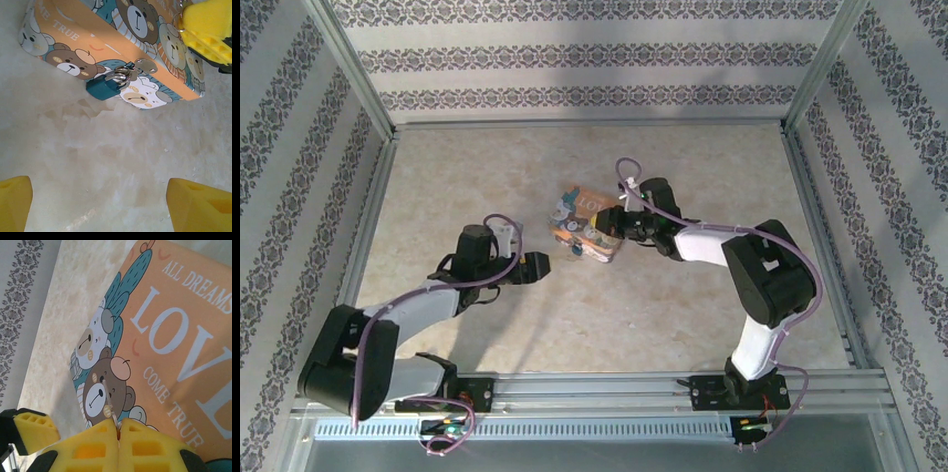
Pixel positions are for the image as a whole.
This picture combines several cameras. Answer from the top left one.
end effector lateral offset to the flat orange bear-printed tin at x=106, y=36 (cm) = right by 0.4
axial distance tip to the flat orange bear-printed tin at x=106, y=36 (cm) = 6.9
